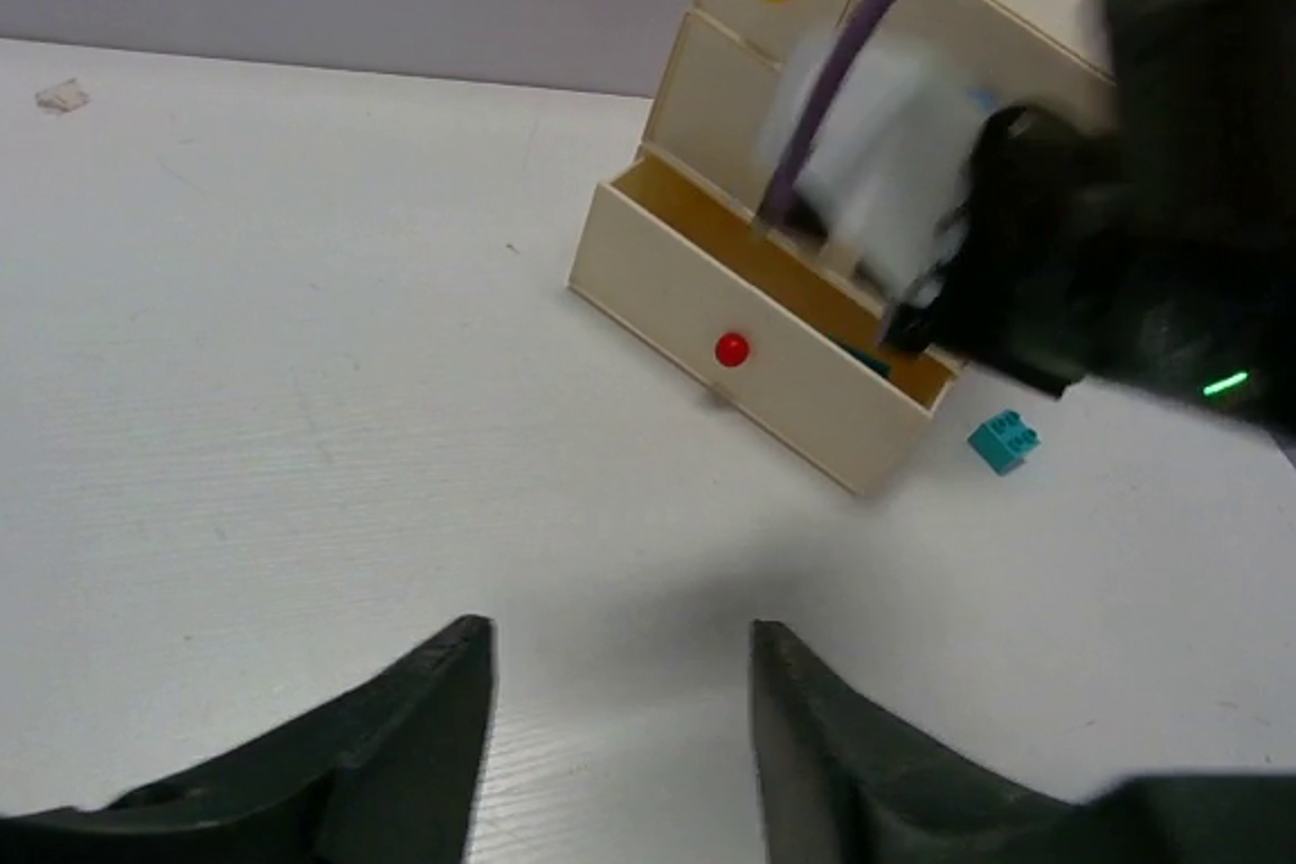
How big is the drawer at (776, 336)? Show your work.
Physical size ≈ 22.2 cm
Endpoints: (594, 205), (917, 438)
Apparent size = √((917 − 594)² + (438 − 205)²) = 398 px
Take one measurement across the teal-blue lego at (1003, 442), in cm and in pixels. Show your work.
Physical size ≈ 3.6 cm
Endpoints: (985, 461), (1023, 423)
Apparent size = √((1023 − 985)² + (461 − 423)²) = 54 px
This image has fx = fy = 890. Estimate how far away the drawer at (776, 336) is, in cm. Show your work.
Distance from the camera = focal length × physical size / apparent size = 890 × 22.2 / 398 = 49.6 cm
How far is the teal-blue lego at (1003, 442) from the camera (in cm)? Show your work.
Distance from the camera = focal length × physical size / apparent size = 890 × 3.6 / 54 = 59.3 cm
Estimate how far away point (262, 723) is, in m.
0.363
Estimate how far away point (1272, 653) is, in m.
0.575
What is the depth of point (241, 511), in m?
0.409
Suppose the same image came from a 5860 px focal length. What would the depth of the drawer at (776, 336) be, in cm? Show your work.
Distance from the camera = focal length × physical size / apparent size = 5860 × 22.2 / 398 = 326.9 cm
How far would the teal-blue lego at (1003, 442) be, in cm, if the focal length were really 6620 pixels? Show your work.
Distance from the camera = focal length × physical size / apparent size = 6620 × 3.6 / 54 = 441.3 cm
